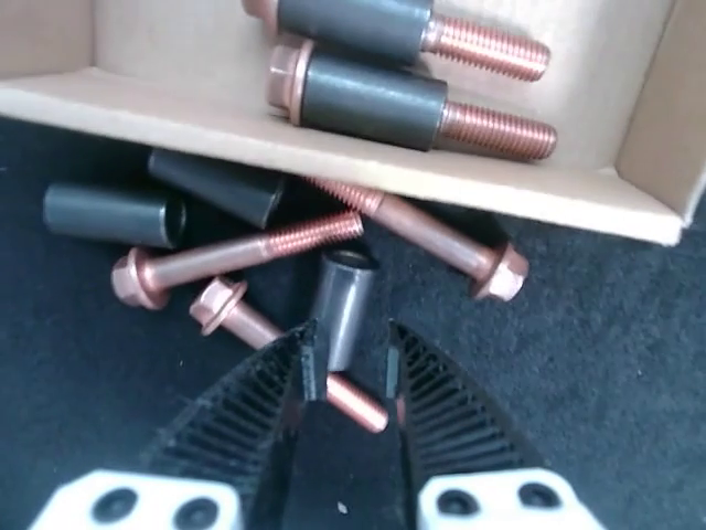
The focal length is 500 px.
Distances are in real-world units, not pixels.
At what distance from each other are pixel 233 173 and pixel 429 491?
9.7cm

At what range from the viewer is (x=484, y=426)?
0.307ft

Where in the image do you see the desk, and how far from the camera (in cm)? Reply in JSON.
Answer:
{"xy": [618, 332], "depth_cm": 16.1}

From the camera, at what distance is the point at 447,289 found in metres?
0.161

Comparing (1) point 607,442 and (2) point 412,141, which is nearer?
(2) point 412,141

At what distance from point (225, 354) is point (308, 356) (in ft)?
0.219

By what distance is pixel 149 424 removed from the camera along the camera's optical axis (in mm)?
190

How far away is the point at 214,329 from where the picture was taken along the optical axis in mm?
174

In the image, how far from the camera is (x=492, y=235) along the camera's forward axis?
15.4 centimetres

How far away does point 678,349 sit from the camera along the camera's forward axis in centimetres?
16.1

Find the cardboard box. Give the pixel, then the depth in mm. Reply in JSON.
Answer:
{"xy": [332, 145], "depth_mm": 114}

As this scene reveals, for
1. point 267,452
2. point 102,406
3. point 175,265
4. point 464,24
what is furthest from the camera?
point 102,406

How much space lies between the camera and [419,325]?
16.6 centimetres

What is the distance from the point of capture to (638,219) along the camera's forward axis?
0.336 ft

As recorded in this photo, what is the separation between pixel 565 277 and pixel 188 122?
0.118 metres

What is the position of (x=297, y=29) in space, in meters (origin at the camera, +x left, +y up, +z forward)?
(0.017, 0.058, 0.123)

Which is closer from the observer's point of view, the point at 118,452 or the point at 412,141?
the point at 412,141

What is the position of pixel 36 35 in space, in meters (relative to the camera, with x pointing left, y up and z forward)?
(0.078, 0.054, 0.117)
